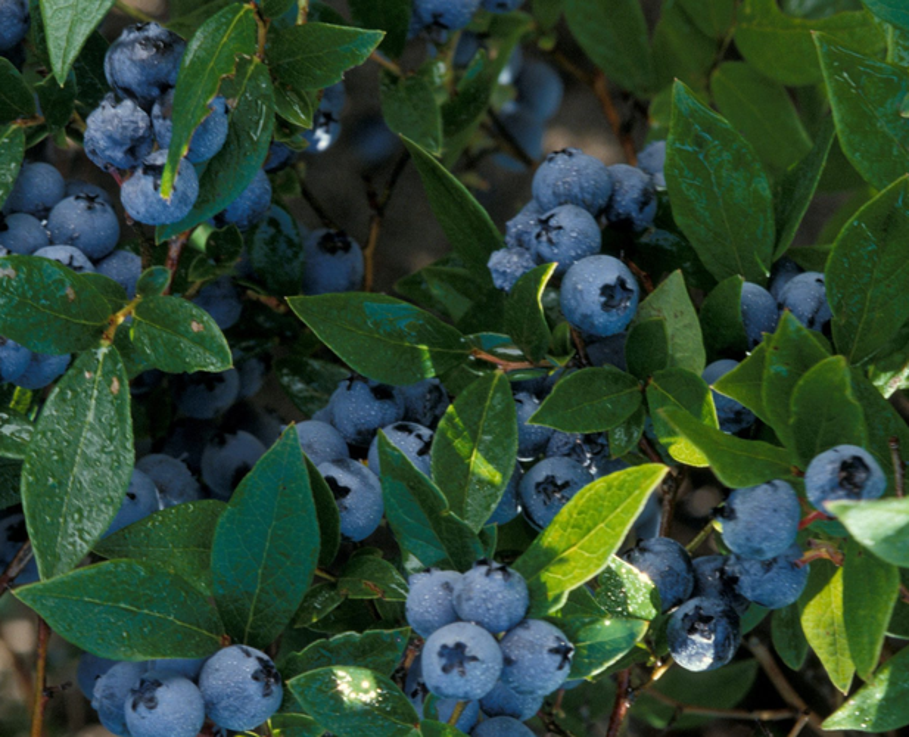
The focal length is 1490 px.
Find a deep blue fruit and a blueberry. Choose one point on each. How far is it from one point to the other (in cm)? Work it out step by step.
Deep blue fruit: pixel (240, 687), depth ≈ 25.9 cm
Blueberry: pixel (354, 497), depth ≈ 28.2 cm
Offset in the image plane ≈ 3.6 cm
Depth offset = 28.2 - 25.9 = 2.3 cm
Total distance = sqrt(offset in the image plane^2 + depth offset^2) = sqrt(3.6^2 + 2.3^2) = 4.3 cm
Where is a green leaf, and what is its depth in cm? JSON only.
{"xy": [78, 460], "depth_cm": 26.7}
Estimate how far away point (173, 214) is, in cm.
27.2
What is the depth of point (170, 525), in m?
0.28
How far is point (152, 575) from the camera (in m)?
0.26
